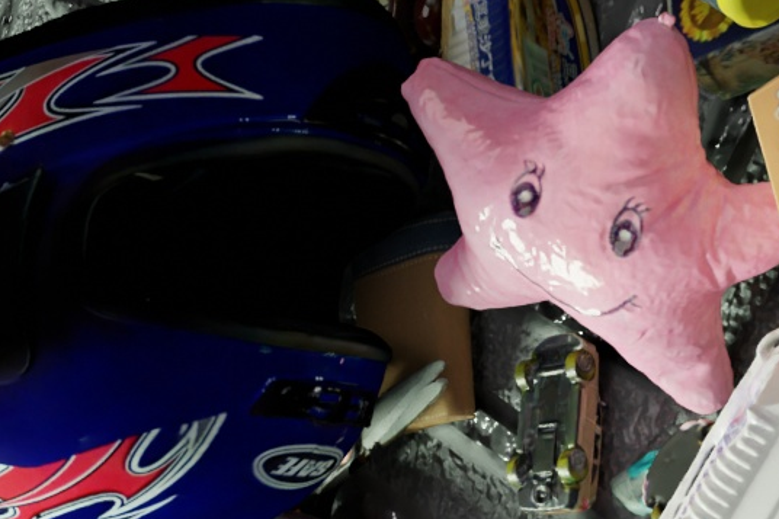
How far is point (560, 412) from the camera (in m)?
0.645
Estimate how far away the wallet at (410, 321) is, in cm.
74.2
